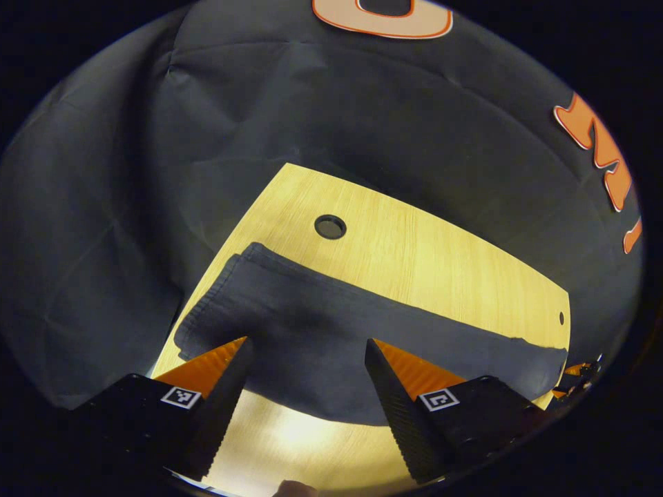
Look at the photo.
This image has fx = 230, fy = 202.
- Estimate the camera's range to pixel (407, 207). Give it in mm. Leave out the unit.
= 431
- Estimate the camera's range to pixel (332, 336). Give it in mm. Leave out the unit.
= 256
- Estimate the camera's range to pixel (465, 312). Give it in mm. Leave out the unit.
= 323
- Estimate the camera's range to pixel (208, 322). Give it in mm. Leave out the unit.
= 218
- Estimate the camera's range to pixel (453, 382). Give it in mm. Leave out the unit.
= 78
